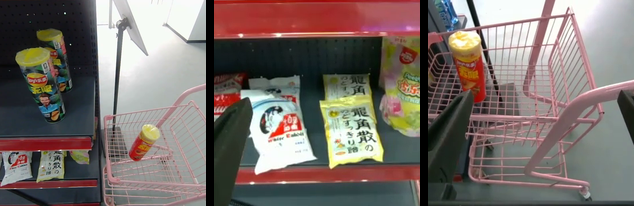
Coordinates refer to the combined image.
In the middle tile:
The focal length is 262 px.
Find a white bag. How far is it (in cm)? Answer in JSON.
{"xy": [278, 124], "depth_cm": 59.5}
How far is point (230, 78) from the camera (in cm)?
71.4
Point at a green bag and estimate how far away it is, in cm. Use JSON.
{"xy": [419, 84], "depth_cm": 55.1}
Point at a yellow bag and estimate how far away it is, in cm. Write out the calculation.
Pixel: (351, 120)
Opposite edges: (326, 135), (376, 127)
Size in pixels = sqrt((376 - 326)^2 + (135 - 127)^2) = 51 px
True size ≈ 12.3 cm
Depth = focal length * true size / size in pixels = 262 * 12.3 / 51 = 63.2 cm
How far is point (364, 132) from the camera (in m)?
0.62
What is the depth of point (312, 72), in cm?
74.7
